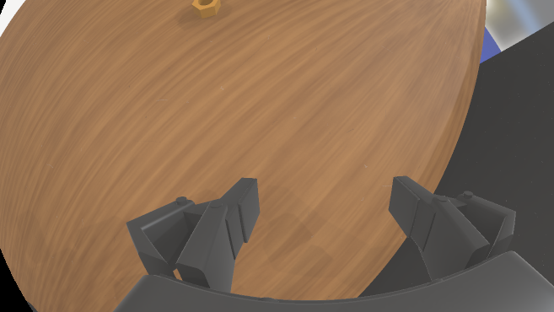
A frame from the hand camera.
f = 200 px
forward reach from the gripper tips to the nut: 0.04 meters.
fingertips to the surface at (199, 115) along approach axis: 0.02 meters.
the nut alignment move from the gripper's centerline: Left: 0.09 meters; up: 0.13 meters.
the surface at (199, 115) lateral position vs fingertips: Left: 0.08 meters.
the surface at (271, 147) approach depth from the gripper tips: 0.02 meters.
